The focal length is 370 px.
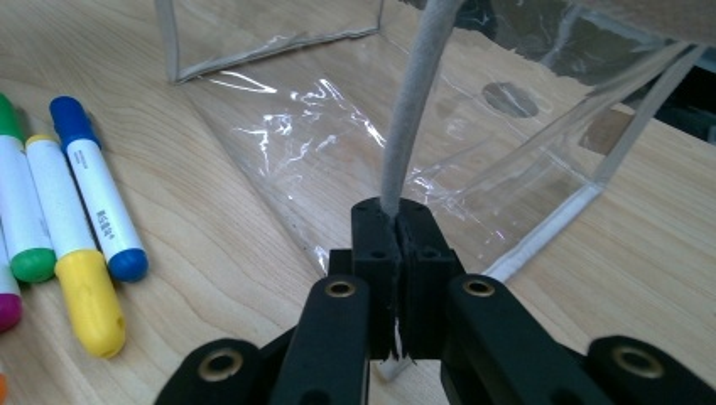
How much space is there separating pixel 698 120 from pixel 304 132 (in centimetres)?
201.7

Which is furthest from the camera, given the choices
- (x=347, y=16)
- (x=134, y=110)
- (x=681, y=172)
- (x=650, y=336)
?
(x=347, y=16)

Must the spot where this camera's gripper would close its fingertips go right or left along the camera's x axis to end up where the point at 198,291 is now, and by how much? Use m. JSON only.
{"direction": "left", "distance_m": 0.081}

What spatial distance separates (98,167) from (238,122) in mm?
86

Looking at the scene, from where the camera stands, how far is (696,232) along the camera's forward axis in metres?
0.241

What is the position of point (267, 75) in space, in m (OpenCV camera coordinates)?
(-0.069, -0.100, 0.283)

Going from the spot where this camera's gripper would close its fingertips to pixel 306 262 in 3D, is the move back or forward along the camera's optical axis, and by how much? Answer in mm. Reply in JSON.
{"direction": "forward", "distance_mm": 72}

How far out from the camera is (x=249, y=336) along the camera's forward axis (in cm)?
15.7

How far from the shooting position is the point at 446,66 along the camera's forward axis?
1.090ft

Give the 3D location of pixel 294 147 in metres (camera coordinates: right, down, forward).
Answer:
(-0.040, -0.036, 0.235)

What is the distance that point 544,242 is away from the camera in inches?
8.44

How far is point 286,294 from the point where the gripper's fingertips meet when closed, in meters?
0.080

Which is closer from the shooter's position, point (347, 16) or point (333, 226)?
point (333, 226)

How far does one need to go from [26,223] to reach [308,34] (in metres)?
0.258

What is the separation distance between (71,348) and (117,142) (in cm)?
12.2

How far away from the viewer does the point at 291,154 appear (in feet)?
0.758

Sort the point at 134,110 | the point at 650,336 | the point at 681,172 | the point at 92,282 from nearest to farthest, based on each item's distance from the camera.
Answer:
the point at 92,282 → the point at 650,336 → the point at 134,110 → the point at 681,172

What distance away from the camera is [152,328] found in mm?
154

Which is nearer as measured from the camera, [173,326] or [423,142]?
[173,326]

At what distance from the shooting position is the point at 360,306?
0.067 m

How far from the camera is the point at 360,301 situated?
6.8 cm

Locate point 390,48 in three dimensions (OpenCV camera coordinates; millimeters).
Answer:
(32, -145, 339)

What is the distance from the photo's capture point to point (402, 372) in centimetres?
15.6

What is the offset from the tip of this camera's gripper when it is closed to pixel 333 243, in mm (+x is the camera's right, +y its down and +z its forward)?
(-21, 13, 82)

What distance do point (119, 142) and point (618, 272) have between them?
302mm

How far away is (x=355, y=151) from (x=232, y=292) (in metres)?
0.120

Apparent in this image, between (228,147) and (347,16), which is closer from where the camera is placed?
(228,147)
